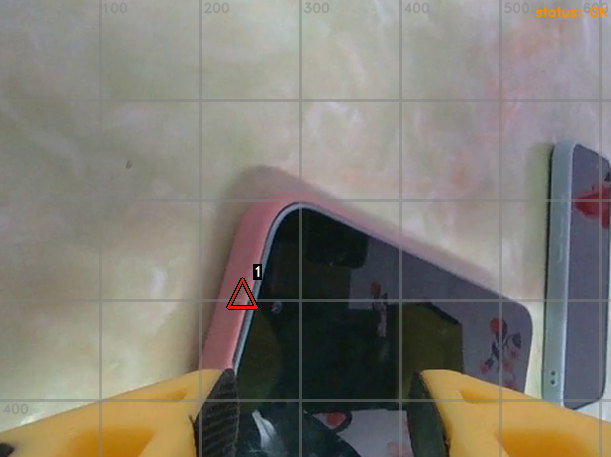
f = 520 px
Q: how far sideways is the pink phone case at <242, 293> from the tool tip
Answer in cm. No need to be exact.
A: Left by 2 centimeters.
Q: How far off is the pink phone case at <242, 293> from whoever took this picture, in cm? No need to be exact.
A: Approximately 12 centimeters.
